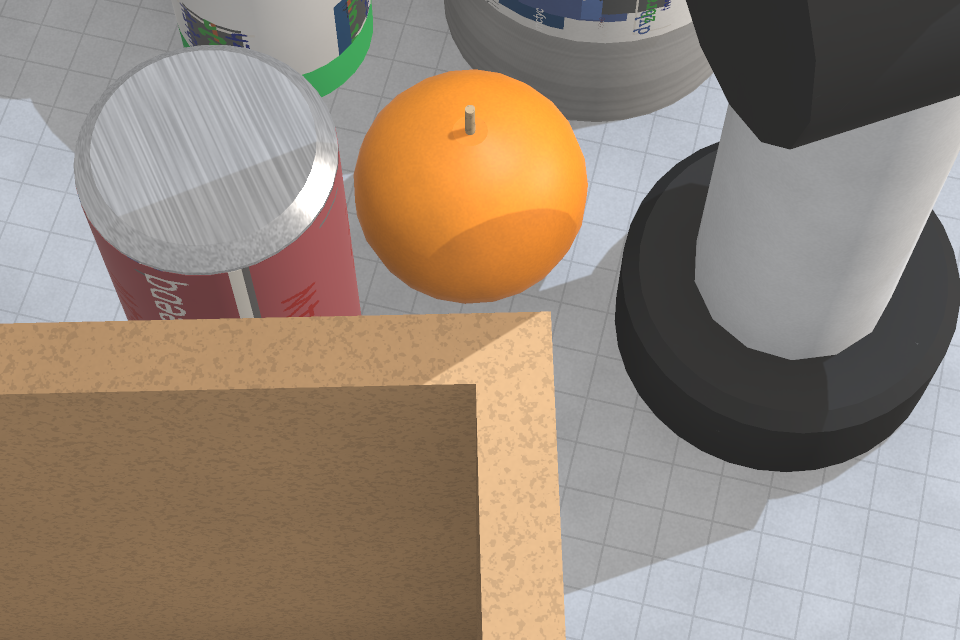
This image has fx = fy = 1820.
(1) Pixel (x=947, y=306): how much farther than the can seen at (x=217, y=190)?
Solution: I'd say 10.0 cm.
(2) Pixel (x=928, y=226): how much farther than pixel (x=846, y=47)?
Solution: I'd say 16.2 cm.
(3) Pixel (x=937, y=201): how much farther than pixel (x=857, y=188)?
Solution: I'd say 13.7 cm.
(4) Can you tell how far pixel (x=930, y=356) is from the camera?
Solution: I'd say 45.2 cm.
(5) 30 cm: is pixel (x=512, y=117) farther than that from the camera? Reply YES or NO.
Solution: YES.
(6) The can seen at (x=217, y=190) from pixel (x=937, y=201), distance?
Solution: The distance is about 23.6 cm.
